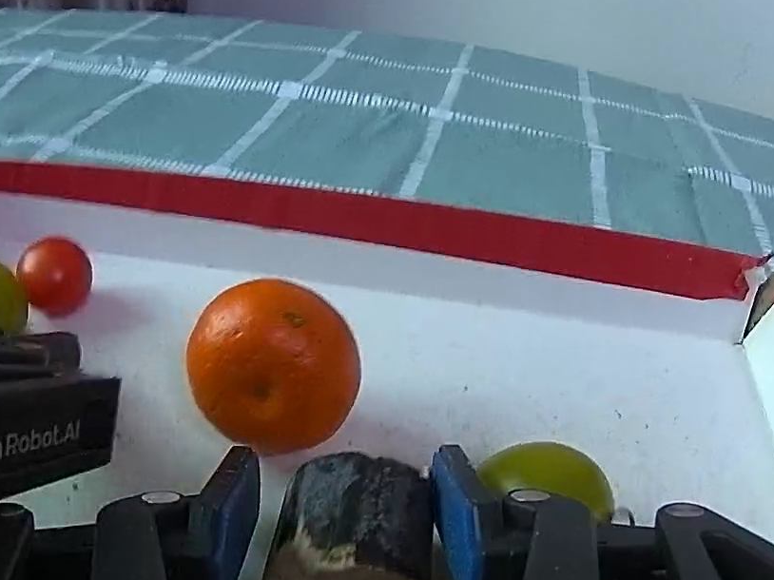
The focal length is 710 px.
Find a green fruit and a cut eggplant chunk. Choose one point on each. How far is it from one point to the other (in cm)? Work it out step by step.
Green fruit: pixel (556, 469), depth ≈ 15.0 cm
Cut eggplant chunk: pixel (351, 555), depth ≈ 11.4 cm
Offset across the image ≈ 4.6 cm
Depth offset = 15.0 - 11.4 = 3.6 cm
Distance = sqrt(offset across the image^2 + depth offset^2) = sqrt(4.6^2 + 3.6^2) = 5.8 cm
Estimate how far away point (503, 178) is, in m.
0.338
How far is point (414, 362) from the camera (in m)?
0.220
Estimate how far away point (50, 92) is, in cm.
40.0
